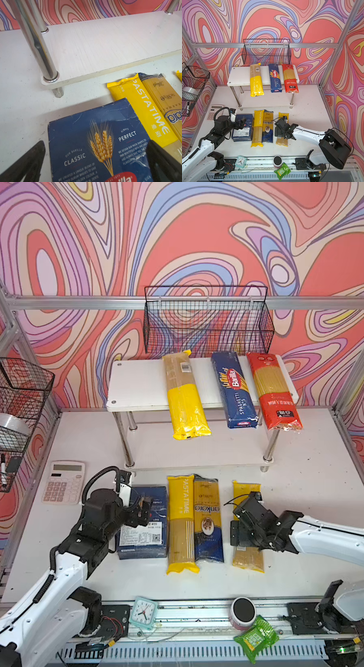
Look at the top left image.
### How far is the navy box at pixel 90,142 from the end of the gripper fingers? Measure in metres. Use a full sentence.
Measured from the fingertips, the navy box at pixel 90,142 is 0.054 metres away.

